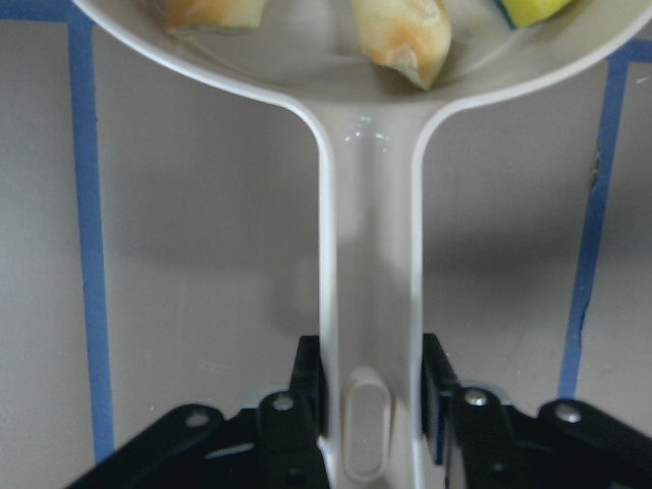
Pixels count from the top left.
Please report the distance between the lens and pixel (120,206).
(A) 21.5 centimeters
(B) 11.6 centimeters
(A) 21.5 centimeters

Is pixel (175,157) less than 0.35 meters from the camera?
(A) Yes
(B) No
(A) Yes

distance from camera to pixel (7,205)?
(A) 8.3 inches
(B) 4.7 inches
(A) 8.3 inches

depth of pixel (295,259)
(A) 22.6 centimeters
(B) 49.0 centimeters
(A) 22.6 centimeters

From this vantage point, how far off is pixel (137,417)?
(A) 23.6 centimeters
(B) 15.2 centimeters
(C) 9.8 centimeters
(A) 23.6 centimeters

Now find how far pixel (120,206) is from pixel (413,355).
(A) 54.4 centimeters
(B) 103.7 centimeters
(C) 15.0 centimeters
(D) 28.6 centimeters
(C) 15.0 centimeters

